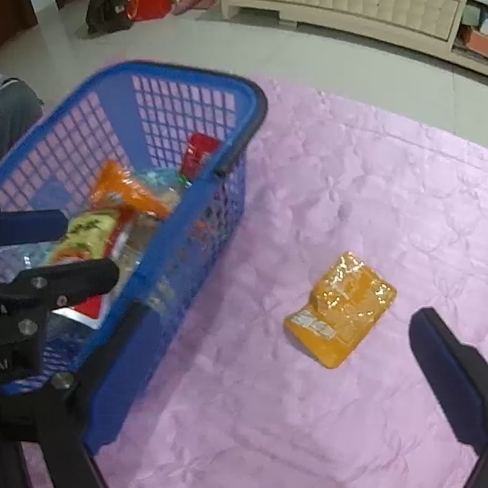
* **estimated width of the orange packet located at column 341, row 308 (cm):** 6.2
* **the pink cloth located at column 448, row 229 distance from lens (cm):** 32.3
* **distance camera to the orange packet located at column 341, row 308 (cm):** 27.1
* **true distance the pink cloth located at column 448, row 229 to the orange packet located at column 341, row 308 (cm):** 14.8
